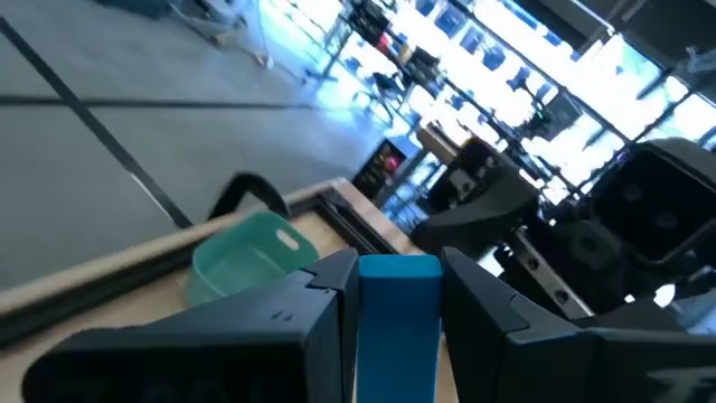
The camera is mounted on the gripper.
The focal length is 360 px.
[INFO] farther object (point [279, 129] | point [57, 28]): Point [279, 129]
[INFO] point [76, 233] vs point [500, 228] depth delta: 1.07 m
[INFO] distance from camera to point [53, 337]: 0.28 m
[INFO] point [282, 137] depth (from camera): 2.77 m
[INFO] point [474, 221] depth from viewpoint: 0.16 m
